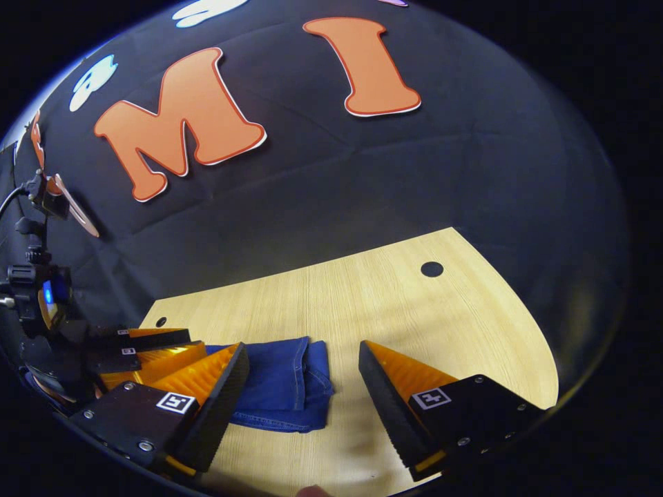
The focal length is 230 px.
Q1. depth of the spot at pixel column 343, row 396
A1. 26.5 centimetres

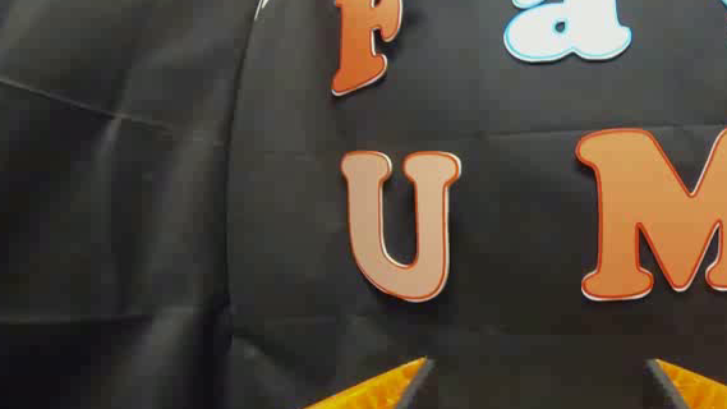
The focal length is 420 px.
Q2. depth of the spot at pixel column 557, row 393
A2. 66.8 centimetres

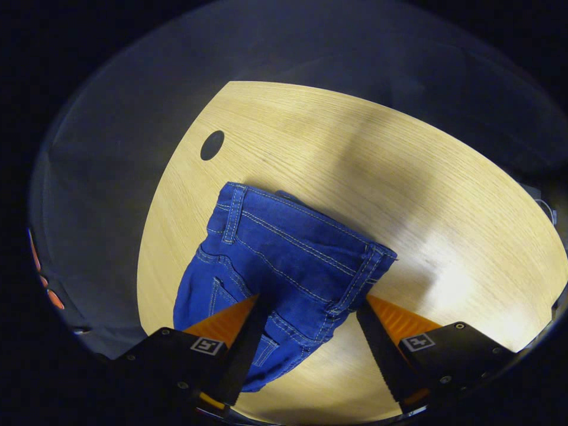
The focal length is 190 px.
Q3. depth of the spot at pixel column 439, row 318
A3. 8.7 centimetres

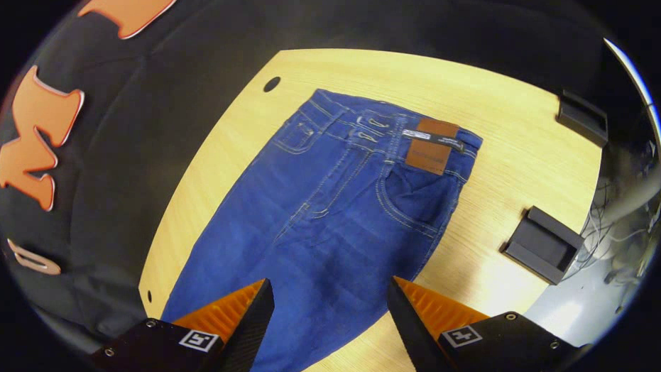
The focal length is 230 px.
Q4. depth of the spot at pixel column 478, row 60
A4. 48.5 centimetres

